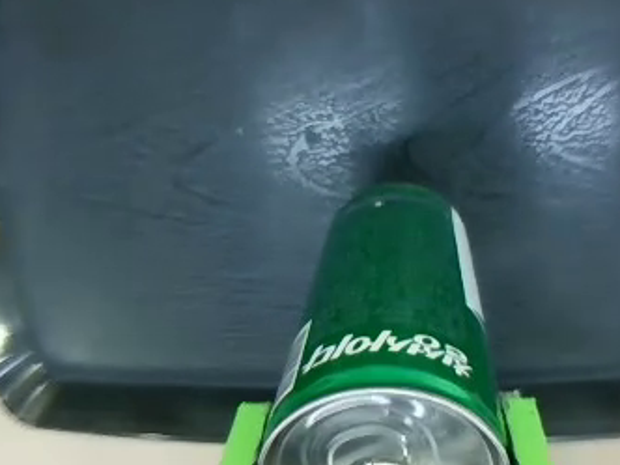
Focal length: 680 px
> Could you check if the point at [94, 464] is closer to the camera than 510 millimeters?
no
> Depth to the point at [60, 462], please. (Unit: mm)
680 millimeters
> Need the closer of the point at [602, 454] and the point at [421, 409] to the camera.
the point at [421, 409]
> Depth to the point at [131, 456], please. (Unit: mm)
652 millimeters
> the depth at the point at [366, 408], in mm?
114 millimeters
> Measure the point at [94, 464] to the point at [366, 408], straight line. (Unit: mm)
640 millimeters
